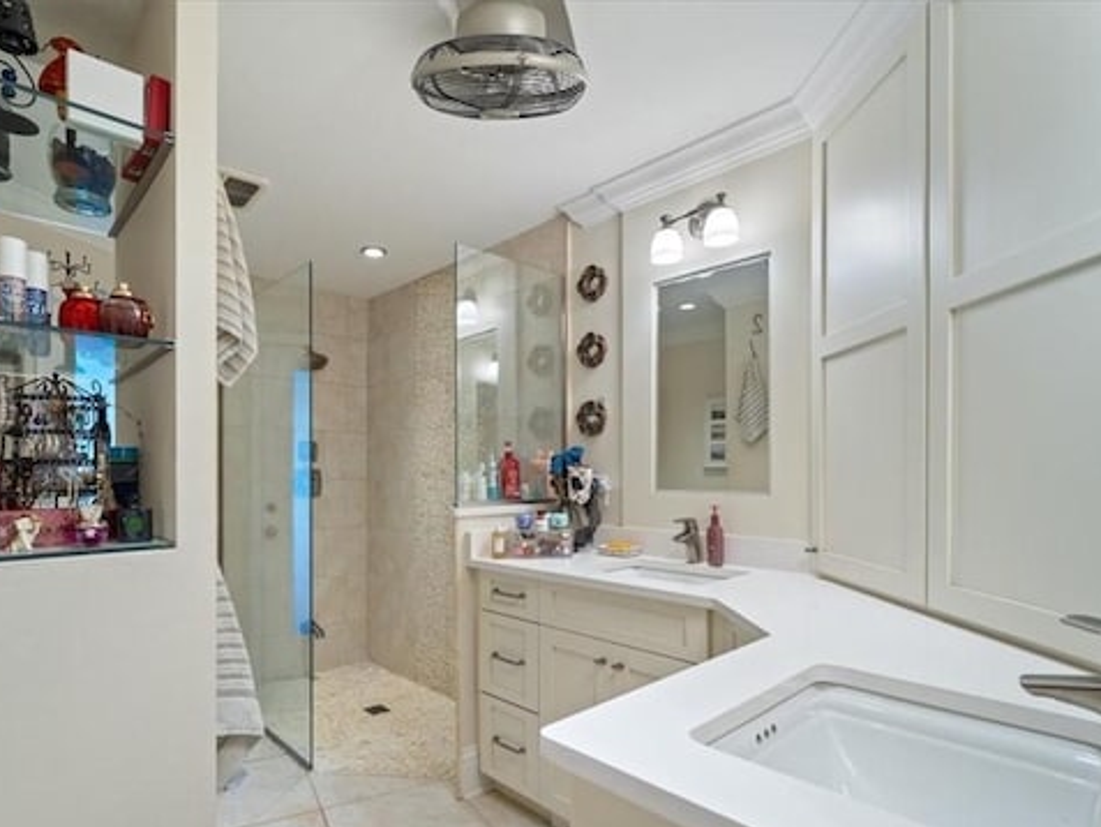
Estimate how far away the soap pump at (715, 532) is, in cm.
227.9
